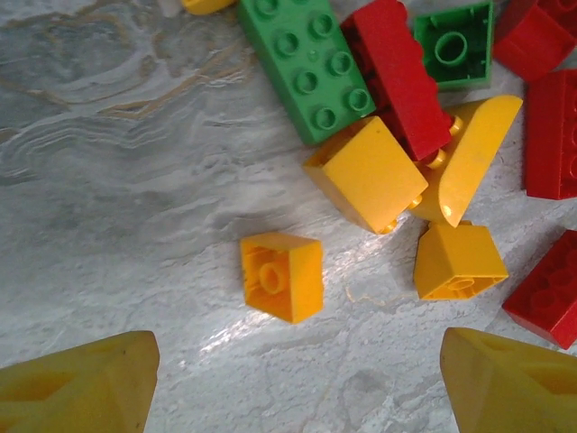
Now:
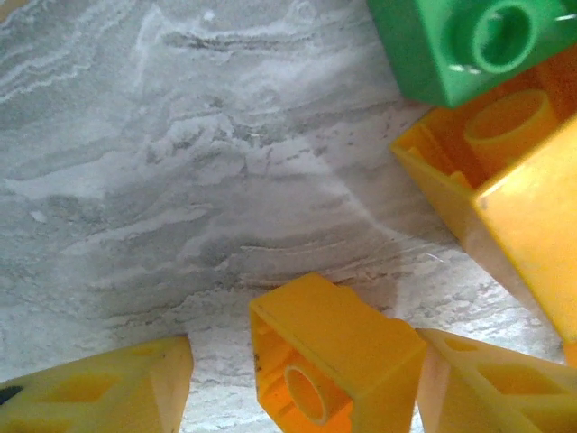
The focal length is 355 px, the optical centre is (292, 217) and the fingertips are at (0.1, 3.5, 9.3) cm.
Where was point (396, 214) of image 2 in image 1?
[309, 200]
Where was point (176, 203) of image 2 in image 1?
[204, 195]
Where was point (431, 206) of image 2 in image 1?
[325, 195]
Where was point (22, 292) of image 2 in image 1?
[121, 245]
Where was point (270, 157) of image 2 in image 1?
[248, 172]
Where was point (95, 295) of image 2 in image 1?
[158, 246]
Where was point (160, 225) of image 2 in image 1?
[195, 206]
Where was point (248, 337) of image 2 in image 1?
[237, 273]
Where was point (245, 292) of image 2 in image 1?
[236, 244]
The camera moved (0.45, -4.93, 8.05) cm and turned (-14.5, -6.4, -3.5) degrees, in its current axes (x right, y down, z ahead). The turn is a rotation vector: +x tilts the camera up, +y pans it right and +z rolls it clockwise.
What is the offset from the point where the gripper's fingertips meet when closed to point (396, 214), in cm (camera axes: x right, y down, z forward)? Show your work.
Same point in image 1: (309, 200)
Lens distortion: small
With the camera's turn undone = (309, 200) rotated by (14.5, 6.4, 3.5) degrees = (355, 108)
Shift in y = 108 − 214 = -106 px
Pixels from centre = 108 − 217 = -109 px
Depth = (focal length × move down − pixels from centre × move ahead) ÷ shift = (355 × (-4.93) − (-109) × 8.05) ÷ (-106) = (-1750.15 − (-877.45)) ÷ (-106) = -872.7 ÷ (-106) = 8.2 cm
Right of the camera = (x − centre x) × depth ÷ focal length = (396 − 292) × 8.2 ÷ 355 = 2.4 cm
Down from the camera = (y − centre y) × depth ÷ focal length = (214 − 217) × 8.2 ÷ 355 = -0.1 cm
From the fingertips = (right, down, depth) − fingertips = (2.4, -0.1, 8.2) − (0.1, 3.5, 9.3) = (2.3, -3.6, -1.1) cm
Would closing now pinch that exact spot? no
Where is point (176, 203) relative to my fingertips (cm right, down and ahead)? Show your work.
Same point in image 1: (204, 195)
Lens distortion: small
With the camera's turn undone = (204, 195) rotated by (14.5, 6.4, 3.5) degrees = (246, 98)
Shift in y = 98 − 203 = -105 px
Pixels from centre = 98 − 217 = -119 px
Depth = (focal length × move down − pixels from centre × move ahead) ÷ shift = (355 × (-4.93) − (-119) × 8.05) ÷ (-105) = (-1750.15 − (-957.95)) ÷ (-105) = -792.2 ÷ (-105) = 7.5 cm
Right of the camera = (x − centre x) × depth ÷ focal length = (176 − 292) × 7.5 ÷ 355 = -2.5 cm
Down from the camera = (y − centre y) × depth ÷ focal length = (203 − 217) × 7.5 ÷ 355 = -0.3 cm
From the fingertips = (right, down, depth) − fingertips = (-2.5, -0.3, 7.5) − (0.1, 3.5, 9.3) = (-2.6, -3.8, -1.8) cm
Would closing now pinch that exact spot? no
